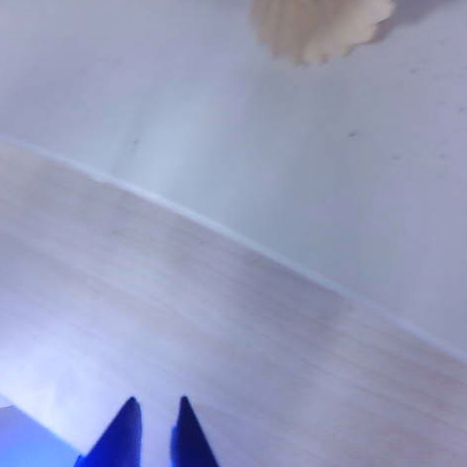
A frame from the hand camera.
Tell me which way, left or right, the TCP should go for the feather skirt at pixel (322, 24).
Right

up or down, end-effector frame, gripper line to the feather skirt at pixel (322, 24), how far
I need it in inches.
2.0 inches up

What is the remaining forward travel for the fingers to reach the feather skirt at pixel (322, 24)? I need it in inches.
Roughly 6.9 inches

